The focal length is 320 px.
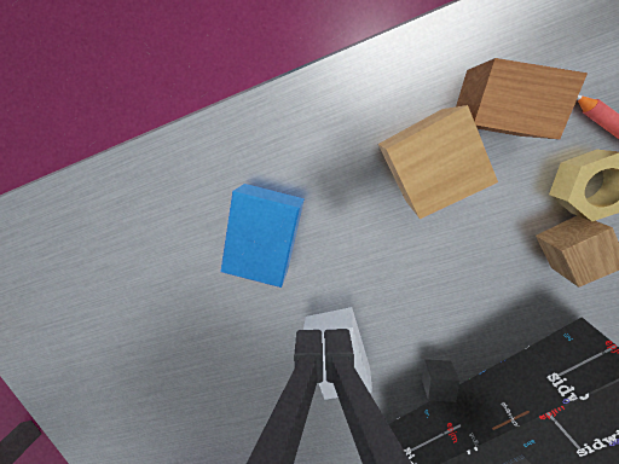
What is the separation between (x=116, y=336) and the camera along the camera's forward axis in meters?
0.305

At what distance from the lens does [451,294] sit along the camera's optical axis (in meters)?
0.256

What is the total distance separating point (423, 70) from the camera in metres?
0.207

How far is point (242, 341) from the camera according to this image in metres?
0.292

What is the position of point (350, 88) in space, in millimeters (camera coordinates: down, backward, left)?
(-97, -215, -27)

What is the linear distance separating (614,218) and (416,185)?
0.520 ft

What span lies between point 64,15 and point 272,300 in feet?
3.428

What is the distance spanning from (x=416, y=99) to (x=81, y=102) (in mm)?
1041

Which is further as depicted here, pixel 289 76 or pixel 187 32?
pixel 187 32

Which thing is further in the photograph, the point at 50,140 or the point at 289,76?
the point at 50,140

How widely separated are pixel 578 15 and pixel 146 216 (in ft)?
1.060

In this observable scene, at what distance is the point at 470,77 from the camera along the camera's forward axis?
0.195m

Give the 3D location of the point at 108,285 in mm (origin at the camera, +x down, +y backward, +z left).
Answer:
(48, -287, 181)

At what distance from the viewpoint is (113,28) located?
0.838 meters

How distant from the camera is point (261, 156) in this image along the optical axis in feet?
0.773

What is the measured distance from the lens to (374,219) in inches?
9.54

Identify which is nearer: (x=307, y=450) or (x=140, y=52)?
(x=307, y=450)
